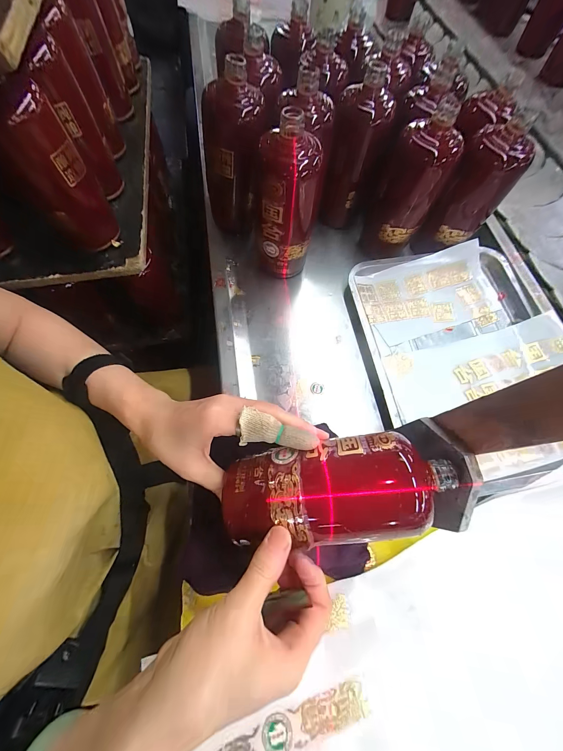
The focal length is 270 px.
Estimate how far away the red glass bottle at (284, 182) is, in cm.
35.5
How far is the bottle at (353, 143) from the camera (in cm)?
40.5
